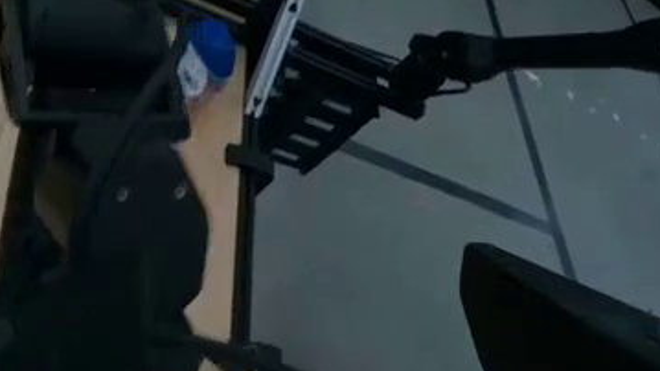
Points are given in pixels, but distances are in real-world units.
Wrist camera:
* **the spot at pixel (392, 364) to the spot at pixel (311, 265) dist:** 0.37 meters.
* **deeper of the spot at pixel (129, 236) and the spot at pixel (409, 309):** The spot at pixel (409, 309).
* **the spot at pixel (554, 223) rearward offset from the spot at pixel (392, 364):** 0.88 meters.
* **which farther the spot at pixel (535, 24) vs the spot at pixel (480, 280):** The spot at pixel (535, 24).
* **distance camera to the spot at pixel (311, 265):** 1.78 meters.
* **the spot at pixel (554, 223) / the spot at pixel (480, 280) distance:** 2.71 meters.
